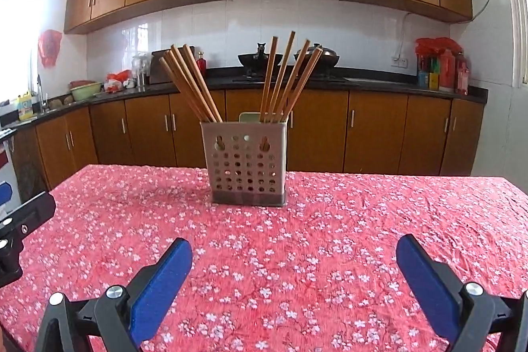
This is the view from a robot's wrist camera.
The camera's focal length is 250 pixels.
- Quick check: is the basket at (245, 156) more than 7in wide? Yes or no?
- no
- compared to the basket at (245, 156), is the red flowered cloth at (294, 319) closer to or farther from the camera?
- closer
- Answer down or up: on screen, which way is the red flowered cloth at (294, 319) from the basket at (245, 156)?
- down
